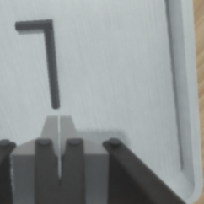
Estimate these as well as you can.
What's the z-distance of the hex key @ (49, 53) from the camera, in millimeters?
I'd estimate 182 mm.

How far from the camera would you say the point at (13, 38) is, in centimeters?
The camera is 18.1 cm from the point at (13, 38).

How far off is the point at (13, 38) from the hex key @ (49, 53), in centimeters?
I'd say 3.4 cm.

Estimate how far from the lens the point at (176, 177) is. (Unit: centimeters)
25.5 cm.

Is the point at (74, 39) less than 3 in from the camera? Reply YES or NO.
NO

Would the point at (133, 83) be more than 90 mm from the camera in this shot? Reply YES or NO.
YES

